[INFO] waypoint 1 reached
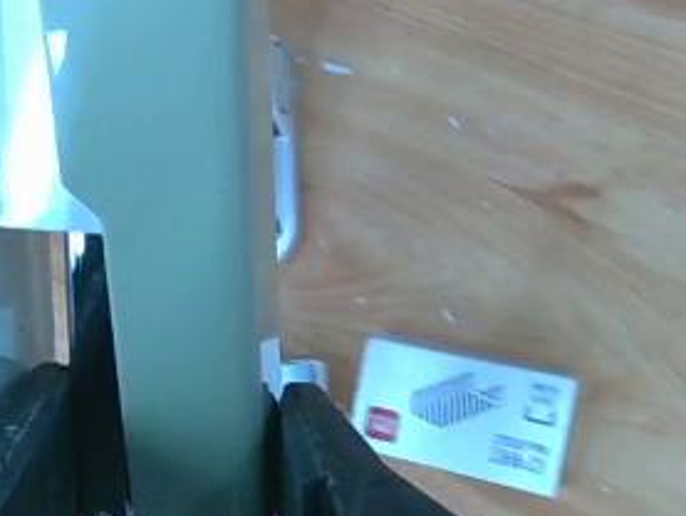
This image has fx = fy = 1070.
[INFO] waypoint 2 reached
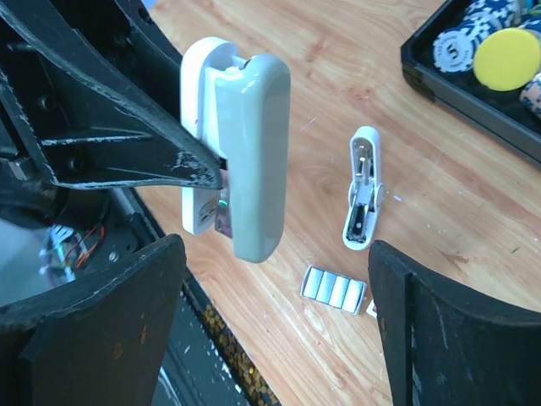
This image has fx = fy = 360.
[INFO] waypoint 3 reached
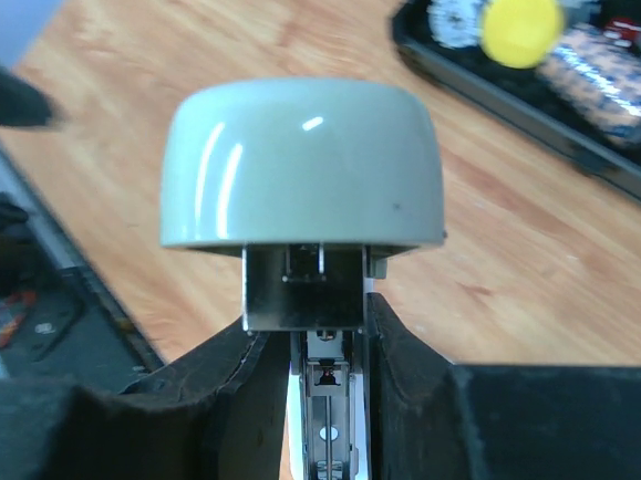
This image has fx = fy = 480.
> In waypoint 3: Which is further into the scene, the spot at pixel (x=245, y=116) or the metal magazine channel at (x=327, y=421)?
It's the metal magazine channel at (x=327, y=421).
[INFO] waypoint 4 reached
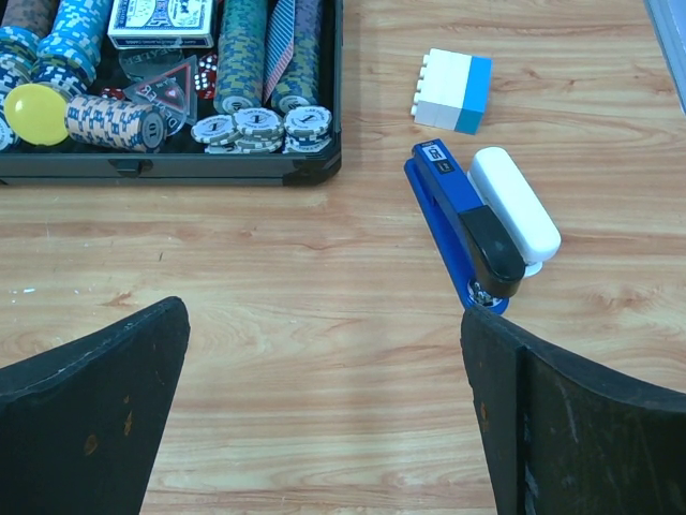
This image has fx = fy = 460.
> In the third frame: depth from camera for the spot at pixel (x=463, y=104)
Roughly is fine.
The spot at pixel (x=463, y=104) sits about 13 inches away.
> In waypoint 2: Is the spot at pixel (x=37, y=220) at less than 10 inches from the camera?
no
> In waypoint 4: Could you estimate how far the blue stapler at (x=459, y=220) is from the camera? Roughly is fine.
Approximately 13 inches.
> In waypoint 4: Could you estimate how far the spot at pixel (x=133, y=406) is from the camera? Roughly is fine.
Roughly 4 inches from the viewpoint.
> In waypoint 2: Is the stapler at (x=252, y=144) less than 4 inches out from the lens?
no
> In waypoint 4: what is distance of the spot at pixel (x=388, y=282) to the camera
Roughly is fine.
Depth: 14 inches.
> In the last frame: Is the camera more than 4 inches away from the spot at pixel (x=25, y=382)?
no
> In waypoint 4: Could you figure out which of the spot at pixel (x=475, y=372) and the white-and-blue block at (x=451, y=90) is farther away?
The white-and-blue block at (x=451, y=90) sits farther back.
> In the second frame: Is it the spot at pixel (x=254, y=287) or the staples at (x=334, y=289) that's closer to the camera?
Should be the staples at (x=334, y=289).
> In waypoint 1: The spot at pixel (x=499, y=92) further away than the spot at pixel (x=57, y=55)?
yes
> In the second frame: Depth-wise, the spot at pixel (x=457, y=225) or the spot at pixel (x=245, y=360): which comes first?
Closer: the spot at pixel (x=457, y=225)
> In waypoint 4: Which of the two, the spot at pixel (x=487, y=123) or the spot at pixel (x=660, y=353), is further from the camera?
It's the spot at pixel (x=487, y=123).
